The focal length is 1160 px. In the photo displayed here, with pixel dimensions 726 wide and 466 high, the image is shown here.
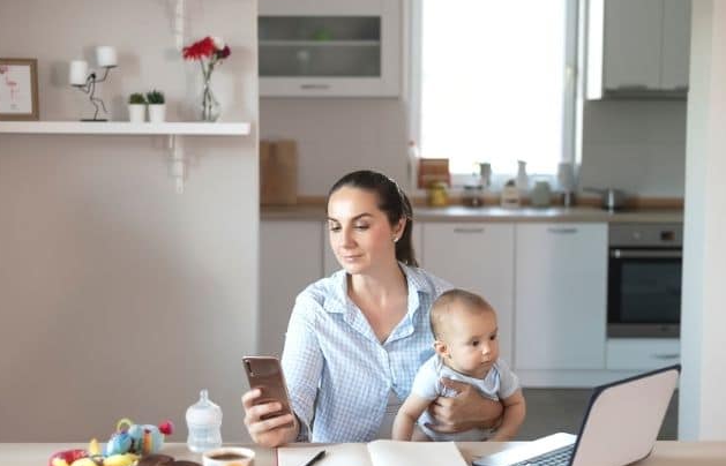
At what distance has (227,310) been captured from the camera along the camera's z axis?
3.64m

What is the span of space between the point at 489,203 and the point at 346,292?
3652 millimetres

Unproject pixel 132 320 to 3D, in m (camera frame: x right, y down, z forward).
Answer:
(-0.73, 0.27, 3.67)

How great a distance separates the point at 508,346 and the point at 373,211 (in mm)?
3242

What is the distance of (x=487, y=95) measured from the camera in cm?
625

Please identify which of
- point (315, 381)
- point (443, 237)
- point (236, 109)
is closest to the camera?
point (315, 381)

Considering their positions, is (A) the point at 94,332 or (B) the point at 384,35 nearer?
(A) the point at 94,332

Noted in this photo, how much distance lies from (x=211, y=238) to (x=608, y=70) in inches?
107

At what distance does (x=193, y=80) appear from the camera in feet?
11.7

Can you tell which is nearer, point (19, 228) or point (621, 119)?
point (19, 228)

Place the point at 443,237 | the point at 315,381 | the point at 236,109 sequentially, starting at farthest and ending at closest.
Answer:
the point at 443,237
the point at 236,109
the point at 315,381

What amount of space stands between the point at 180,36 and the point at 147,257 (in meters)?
0.70

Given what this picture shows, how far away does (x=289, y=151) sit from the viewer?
19.3 feet

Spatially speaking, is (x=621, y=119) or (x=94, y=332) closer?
(x=94, y=332)

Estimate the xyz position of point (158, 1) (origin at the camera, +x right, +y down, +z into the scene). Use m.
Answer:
(-0.62, -0.71, 3.55)

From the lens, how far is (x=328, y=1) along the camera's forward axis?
5656mm

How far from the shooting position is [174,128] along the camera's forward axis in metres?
3.43

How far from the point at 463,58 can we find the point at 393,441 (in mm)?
4334

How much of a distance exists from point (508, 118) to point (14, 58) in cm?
329

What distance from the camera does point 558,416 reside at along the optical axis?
5.11 metres

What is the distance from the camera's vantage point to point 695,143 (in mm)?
3963

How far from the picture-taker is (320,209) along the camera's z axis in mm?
5703

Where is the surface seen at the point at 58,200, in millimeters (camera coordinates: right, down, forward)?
(-944, -102, 3601)
